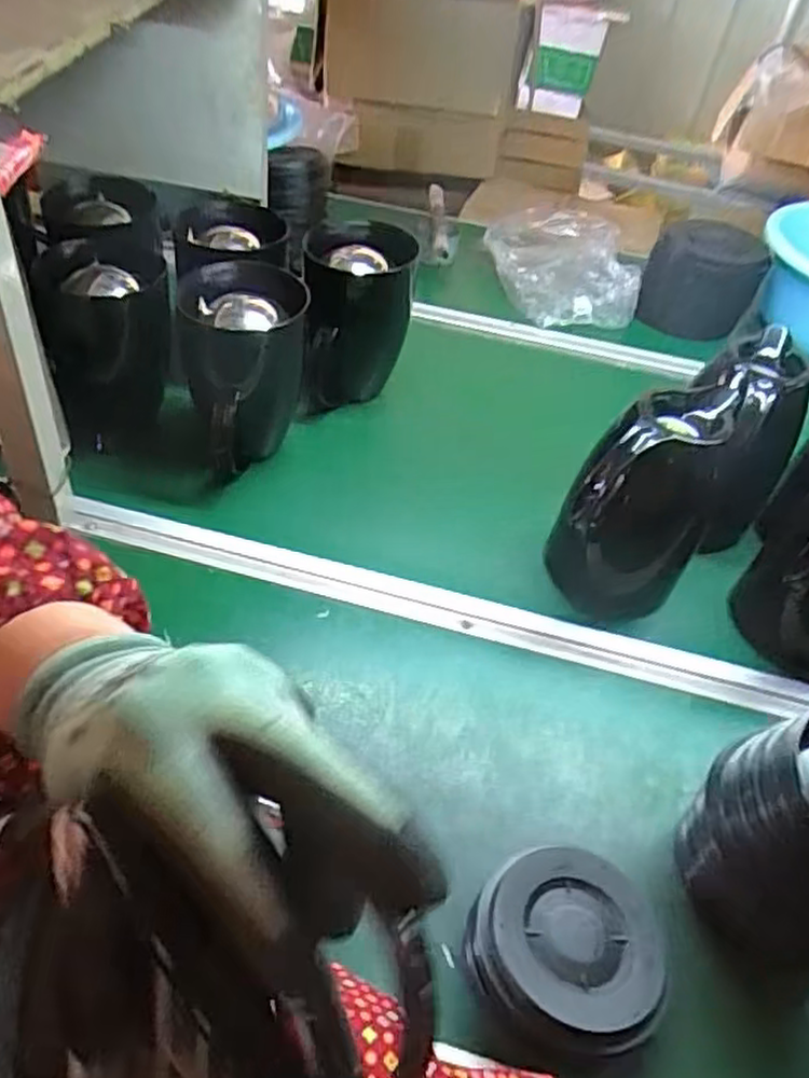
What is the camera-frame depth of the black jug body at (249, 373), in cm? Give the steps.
Opposite edges: (226, 260), (226, 484)
Physical size across the line of sight ≈ 24.2 cm
Size in the image = 484 - 260 = 224 px
Focal length ≈ 750 px
Distance = focal length * physical size / size in the image = 750 * 24.2 / 224 = 81.0 cm
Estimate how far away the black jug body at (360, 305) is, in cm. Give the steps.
Opposite edges: (360, 220), (360, 404)
Physical size across the line of sight ≈ 21.8 cm
Size in the image = 404 - 220 = 184 px
Distance = focal length * physical size / size in the image = 750 * 21.8 / 184 = 88.9 cm
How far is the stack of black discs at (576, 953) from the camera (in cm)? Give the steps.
Opposite edges: (574, 846), (574, 1063)
Physical size across the line of sight ≈ 14.2 cm
Size in the image = 1063 - 846 = 217 px
Distance = focal length * physical size / size in the image = 750 * 14.2 / 217 = 49.1 cm
